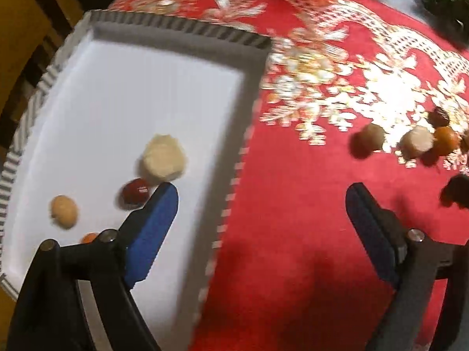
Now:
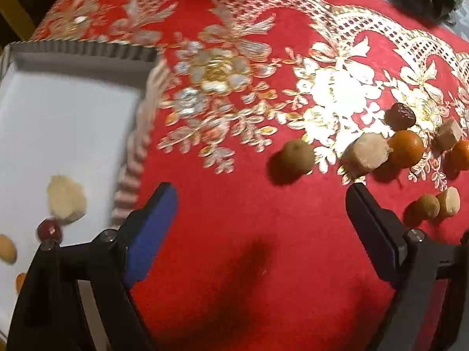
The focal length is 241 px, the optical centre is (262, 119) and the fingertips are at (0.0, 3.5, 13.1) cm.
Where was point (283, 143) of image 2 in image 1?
[360, 127]
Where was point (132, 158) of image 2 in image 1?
[254, 123]
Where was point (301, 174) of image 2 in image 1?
[372, 152]
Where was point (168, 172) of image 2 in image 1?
[271, 141]
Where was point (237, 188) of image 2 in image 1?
[326, 157]
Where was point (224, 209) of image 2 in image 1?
[317, 173]
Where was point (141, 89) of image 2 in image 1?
[245, 71]
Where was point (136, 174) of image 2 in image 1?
[249, 138]
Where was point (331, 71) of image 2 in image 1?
[390, 77]
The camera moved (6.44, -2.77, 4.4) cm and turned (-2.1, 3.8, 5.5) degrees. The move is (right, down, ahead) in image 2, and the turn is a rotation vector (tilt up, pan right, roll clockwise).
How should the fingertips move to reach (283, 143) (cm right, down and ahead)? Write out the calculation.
Same point in image 1: (360, 127)
Lens distortion: too large to triangulate
Depth by eye ~ 18.5 cm
Right of the camera = (x - centre x) * depth / focal length = (283 - 262) * 18.5 / 241 = 1.6 cm
Down from the camera = (y - centre y) * depth / focal length = (143 - 119) * 18.5 / 241 = 1.8 cm
Offset = (right, down, depth) - fingertips = (1.6, 1.8, 18.5) - (0.0, 3.5, 13.1) = (1.6, -1.7, 5.4) cm
Is that point where the fingertips would close? no
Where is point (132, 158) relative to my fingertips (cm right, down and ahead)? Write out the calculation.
Same point in image 1: (254, 123)
Lens distortion: too large to triangulate
Depth by eye ~ 13.7 cm
Right of the camera ~ -8.3 cm
Down from the camera ~ 2.5 cm
Offset = (right, down, depth) - fingertips = (-8.3, 2.5, 13.7) - (0.0, 3.5, 13.1) = (-8.3, -1.0, 0.6) cm
Is that point where the fingertips would close? no
